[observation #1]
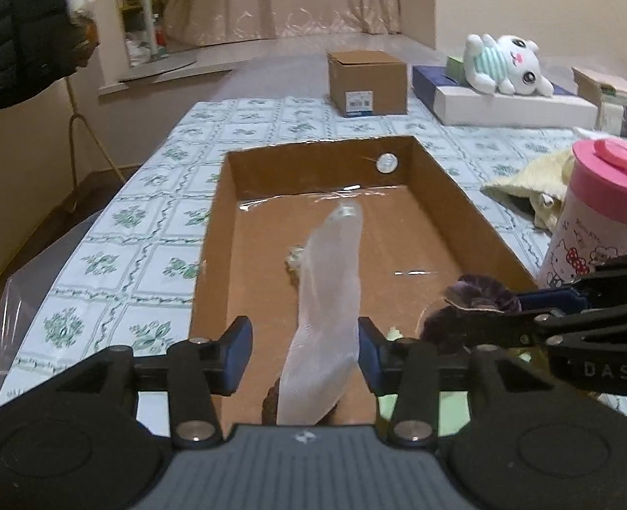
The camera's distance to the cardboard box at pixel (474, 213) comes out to 28.2 cm.
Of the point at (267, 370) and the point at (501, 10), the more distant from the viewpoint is the point at (501, 10).
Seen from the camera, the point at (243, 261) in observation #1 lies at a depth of 34.0 cm.
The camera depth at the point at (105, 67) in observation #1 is 133.7 cm.
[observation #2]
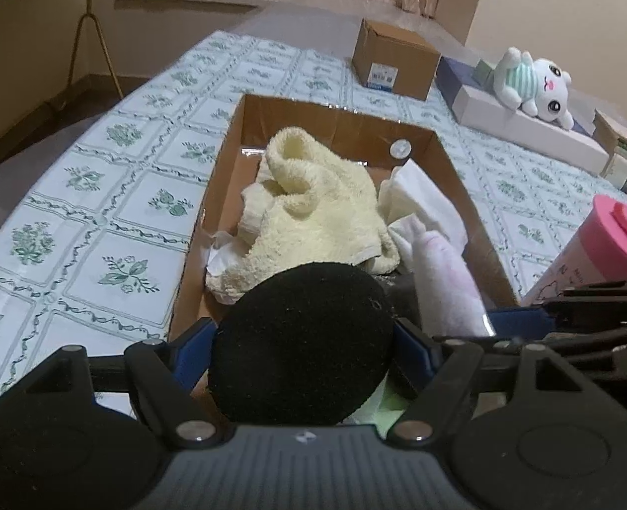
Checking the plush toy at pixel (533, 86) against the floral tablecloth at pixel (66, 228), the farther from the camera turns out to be the plush toy.
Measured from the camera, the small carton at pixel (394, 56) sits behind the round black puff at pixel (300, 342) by 42.8 cm.
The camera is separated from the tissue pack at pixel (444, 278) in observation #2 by 18.2 cm.
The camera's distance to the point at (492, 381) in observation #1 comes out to 7.5 cm.
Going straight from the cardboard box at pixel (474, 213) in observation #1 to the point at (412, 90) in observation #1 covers 62.4 cm.
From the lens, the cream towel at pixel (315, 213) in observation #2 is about 26.2 cm away.
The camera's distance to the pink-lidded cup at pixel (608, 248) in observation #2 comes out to 20.2 cm.
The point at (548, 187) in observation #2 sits 50.3 cm from the camera.
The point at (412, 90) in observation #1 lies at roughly 78.8 cm from the camera.
